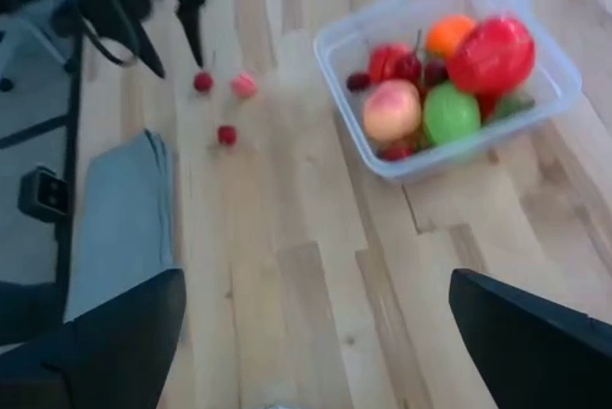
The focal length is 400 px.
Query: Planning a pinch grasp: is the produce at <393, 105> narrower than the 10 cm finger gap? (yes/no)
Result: Yes
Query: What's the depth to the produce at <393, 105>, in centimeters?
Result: 34.7 cm
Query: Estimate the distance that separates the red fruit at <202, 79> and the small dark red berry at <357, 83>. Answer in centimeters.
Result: 18.5 cm
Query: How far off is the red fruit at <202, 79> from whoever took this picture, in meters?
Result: 0.466 m
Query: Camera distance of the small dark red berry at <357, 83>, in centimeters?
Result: 40.2 cm
